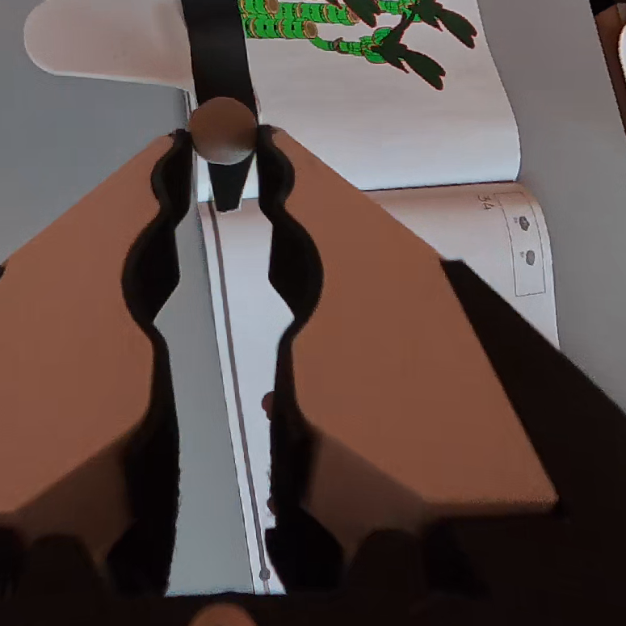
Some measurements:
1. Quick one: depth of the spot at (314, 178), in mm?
113 millimeters
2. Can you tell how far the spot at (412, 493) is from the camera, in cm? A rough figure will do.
7 centimeters
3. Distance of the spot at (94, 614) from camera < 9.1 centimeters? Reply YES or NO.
YES
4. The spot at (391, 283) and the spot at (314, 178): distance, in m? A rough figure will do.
0.03 meters
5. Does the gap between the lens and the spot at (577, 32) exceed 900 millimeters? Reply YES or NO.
NO
